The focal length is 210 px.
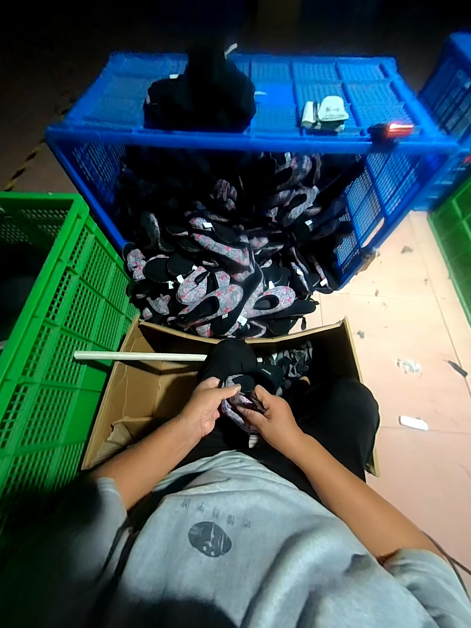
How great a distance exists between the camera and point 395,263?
1.299 metres

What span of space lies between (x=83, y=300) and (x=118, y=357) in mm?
202

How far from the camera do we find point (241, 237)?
83.2 cm

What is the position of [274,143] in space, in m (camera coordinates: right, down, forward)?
(0.099, -0.437, 0.547)

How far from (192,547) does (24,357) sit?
0.493 m

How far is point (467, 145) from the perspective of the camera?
110.2cm

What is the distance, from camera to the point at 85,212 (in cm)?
62.8

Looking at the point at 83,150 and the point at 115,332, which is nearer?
the point at 83,150

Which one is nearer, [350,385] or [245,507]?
[245,507]

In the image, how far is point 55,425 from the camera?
1.799 ft

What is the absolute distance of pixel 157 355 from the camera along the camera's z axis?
0.723m

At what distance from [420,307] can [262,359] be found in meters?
0.976

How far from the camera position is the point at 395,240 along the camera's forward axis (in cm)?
130.0

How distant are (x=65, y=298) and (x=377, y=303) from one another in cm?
127.1

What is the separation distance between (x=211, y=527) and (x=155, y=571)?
0.062m

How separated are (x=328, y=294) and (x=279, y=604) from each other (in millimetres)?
1068

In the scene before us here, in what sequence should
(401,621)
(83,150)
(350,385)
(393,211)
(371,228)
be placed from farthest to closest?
(371,228)
(393,211)
(83,150)
(350,385)
(401,621)

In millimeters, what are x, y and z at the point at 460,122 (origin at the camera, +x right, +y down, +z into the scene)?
(1192, -1012, 1128)

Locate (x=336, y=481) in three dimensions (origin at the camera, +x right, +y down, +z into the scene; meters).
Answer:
(0.160, 0.266, 0.339)

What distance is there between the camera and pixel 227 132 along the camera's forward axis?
554 millimetres

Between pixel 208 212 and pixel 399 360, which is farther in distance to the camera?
pixel 399 360

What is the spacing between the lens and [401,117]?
2.034 ft

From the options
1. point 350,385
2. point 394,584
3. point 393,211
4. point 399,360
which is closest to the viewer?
point 394,584
